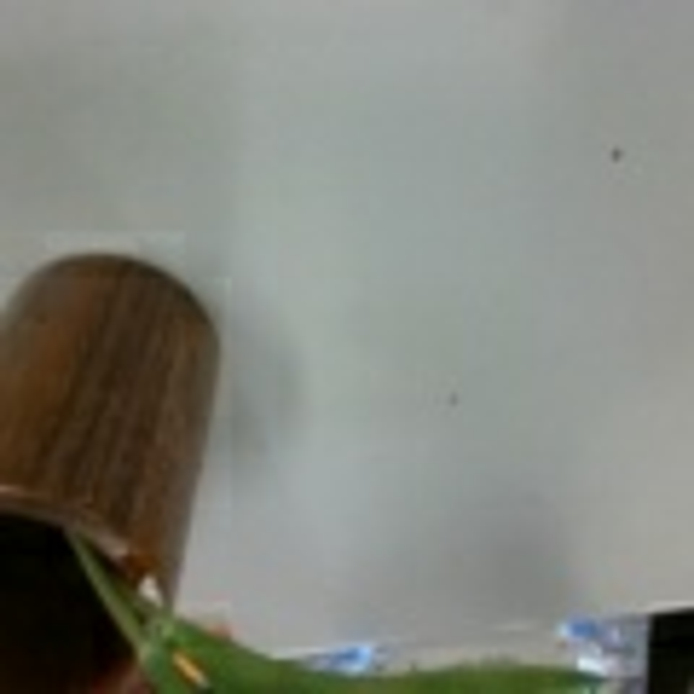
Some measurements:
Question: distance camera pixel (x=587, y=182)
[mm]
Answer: around 344 mm

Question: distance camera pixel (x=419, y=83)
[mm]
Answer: around 322 mm

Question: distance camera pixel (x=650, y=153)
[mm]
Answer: around 340 mm

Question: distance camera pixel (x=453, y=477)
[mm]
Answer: around 412 mm

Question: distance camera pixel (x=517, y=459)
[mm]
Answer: around 409 mm

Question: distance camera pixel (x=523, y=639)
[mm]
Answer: around 580 mm

